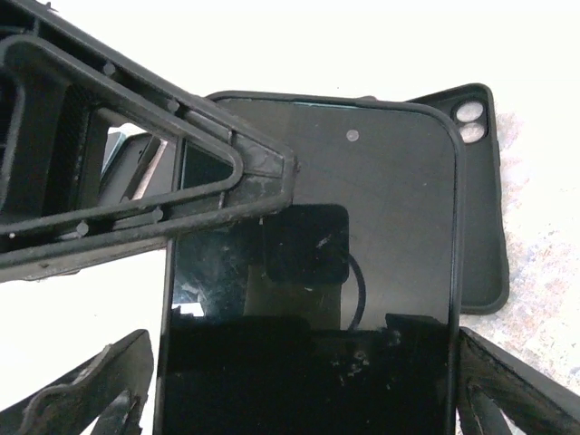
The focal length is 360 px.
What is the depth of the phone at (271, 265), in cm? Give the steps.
True size ≈ 7.4 cm
Opposite edges: (168, 261), (460, 274)
Size in the image = sqrt((460 - 168)^2 + (274 - 261)^2) = 292 px
Distance from the camera = focal length * true size / size in the image = 360 * 7.4 / 292 = 9.1 cm
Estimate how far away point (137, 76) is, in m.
0.078
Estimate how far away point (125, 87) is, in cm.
8.1
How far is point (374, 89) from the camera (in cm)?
28.8
